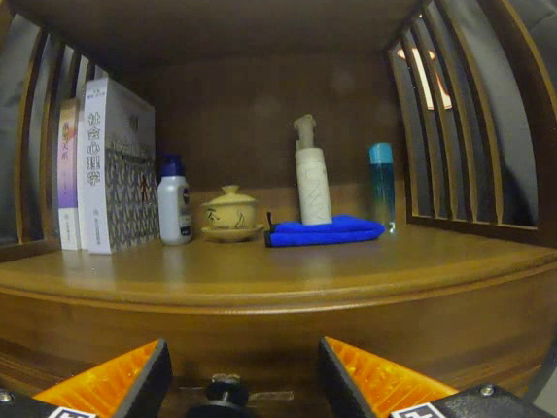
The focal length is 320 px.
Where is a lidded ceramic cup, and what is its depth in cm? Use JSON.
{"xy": [230, 211], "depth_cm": 42.8}
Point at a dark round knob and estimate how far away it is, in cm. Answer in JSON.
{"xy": [220, 407], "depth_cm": 14.8}
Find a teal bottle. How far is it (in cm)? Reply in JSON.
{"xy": [380, 183], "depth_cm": 43.9}
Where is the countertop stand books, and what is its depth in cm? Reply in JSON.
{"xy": [106, 169], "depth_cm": 36.1}
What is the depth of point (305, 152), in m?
0.46
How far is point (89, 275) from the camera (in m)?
0.25
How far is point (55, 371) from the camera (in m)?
0.20
